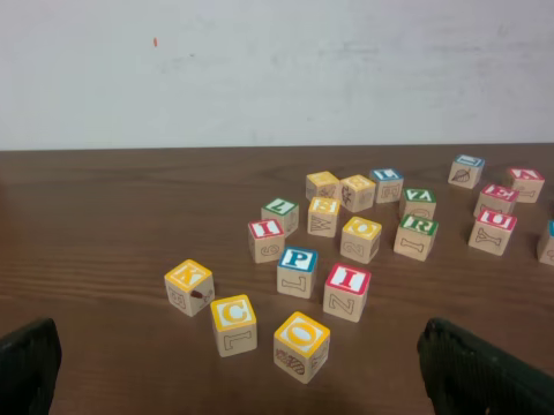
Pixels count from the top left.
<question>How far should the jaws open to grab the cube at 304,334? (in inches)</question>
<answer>1.6</answer>
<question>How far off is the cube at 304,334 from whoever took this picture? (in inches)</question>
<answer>10.1</answer>
